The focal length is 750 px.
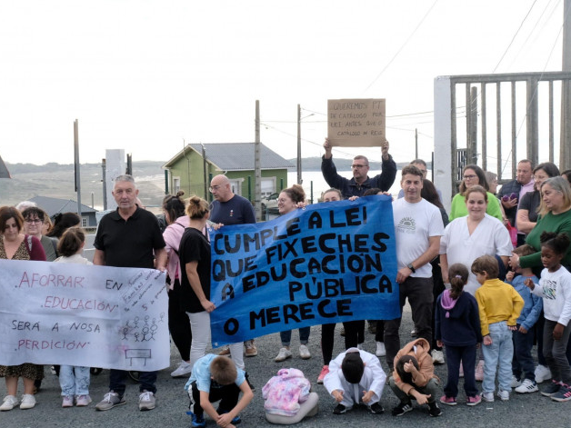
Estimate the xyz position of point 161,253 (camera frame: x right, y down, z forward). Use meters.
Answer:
(-1.13, 0.36, 6.88)

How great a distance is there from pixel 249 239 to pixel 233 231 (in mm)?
171

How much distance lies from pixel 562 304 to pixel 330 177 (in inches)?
129

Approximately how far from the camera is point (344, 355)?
19.7 ft

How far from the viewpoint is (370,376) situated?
19.7ft

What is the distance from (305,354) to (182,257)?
2.00 meters

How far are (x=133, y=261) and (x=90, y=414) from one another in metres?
1.35

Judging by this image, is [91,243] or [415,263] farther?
[91,243]

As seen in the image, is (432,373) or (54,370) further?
(54,370)

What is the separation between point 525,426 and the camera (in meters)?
5.49

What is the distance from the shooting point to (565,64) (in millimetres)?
15425

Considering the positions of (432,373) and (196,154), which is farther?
(196,154)

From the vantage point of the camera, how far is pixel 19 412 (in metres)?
6.56

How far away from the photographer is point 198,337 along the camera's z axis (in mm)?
6910

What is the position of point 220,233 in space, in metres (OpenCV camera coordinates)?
(-0.60, 0.19, 7.02)

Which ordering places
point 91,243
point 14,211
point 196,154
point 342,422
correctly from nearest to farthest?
point 342,422 < point 14,211 < point 91,243 < point 196,154

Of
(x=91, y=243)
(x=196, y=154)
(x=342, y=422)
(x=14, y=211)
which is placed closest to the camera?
(x=342, y=422)

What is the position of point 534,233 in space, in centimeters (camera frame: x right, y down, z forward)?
(224, 18, 668)

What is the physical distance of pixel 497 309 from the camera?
610 cm

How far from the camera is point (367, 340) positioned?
876cm

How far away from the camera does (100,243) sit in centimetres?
685

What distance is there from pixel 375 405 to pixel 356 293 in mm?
1216

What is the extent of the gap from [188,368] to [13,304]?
70.3 inches
